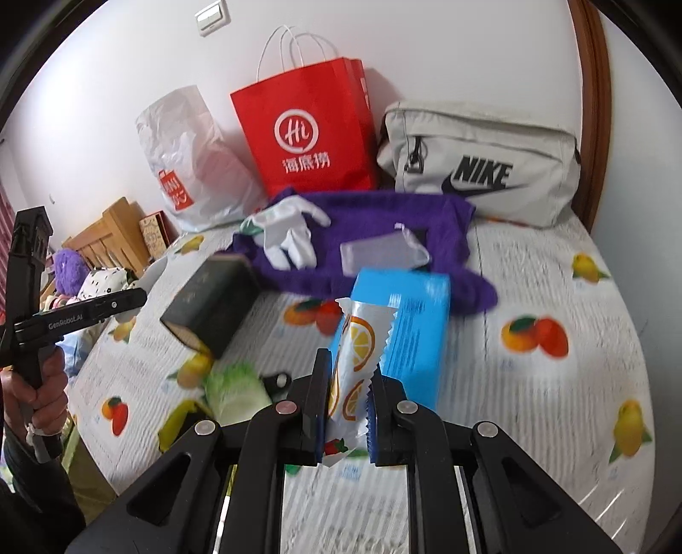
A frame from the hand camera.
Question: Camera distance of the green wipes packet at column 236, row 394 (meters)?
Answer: approx. 0.194 meters

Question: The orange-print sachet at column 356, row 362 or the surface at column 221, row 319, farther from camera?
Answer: the surface at column 221, row 319

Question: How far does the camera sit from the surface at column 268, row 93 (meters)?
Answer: approx. 0.350 meters

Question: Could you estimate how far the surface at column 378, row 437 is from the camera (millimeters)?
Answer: approx. 69 millimeters

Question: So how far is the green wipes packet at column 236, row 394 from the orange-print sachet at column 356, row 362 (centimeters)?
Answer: approx. 15.2 centimeters

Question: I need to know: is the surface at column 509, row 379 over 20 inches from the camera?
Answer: nope

